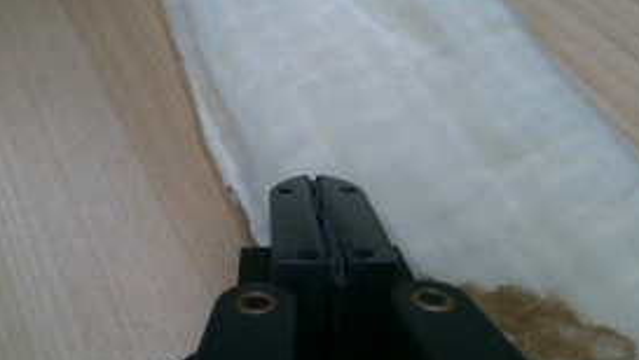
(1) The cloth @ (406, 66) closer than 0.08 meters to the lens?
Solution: No
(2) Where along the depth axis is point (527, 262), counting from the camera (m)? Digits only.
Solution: 0.094
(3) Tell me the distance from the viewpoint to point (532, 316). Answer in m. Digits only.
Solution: 0.088
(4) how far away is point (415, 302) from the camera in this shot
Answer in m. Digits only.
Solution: 0.070
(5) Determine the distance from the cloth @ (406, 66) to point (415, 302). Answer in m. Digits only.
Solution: 0.077
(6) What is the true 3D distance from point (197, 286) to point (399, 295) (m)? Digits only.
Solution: 0.055
